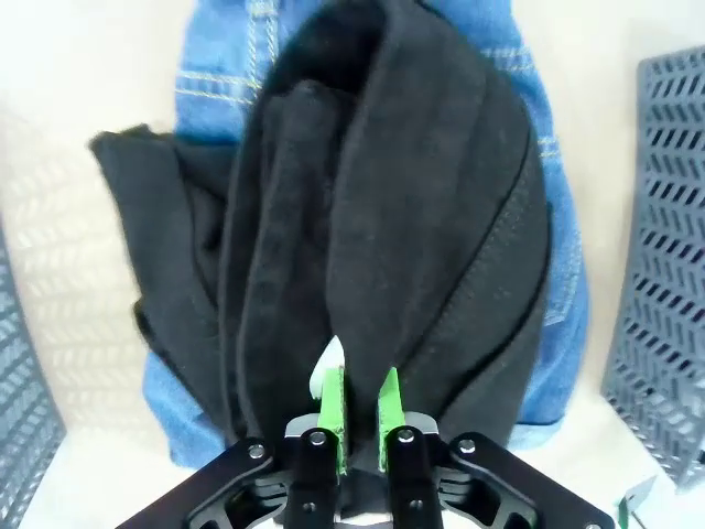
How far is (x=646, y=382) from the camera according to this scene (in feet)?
0.73

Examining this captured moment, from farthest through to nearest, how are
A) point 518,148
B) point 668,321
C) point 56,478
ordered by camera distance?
point 56,478
point 668,321
point 518,148

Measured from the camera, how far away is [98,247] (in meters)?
0.21

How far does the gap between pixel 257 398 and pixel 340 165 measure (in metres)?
0.08

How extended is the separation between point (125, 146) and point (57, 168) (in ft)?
0.34

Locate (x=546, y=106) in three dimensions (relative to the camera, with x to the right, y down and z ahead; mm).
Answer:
(98, -81, 173)

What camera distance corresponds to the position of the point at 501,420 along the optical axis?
6.82 inches

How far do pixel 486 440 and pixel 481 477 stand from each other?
1.3 centimetres

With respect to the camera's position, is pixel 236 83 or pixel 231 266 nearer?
pixel 231 266

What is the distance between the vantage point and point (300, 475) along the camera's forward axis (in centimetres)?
8.6

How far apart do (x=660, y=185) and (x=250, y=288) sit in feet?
0.86

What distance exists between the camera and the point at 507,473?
8.7 centimetres

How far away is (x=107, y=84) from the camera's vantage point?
0.594ft

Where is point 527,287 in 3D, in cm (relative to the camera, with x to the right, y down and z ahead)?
(7.1, 0.8, 15.0)

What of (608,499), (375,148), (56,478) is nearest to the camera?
(375,148)

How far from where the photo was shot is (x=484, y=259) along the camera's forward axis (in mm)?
138

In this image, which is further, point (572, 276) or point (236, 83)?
point (572, 276)

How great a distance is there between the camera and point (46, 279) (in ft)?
0.69

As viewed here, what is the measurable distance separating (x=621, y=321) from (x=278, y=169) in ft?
0.92

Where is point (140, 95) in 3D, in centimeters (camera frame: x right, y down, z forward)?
(-11.8, -9.6, 18.6)

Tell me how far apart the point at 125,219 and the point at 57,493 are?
33.4 cm

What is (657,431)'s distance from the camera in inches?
7.97

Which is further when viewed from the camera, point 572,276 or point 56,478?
point 56,478
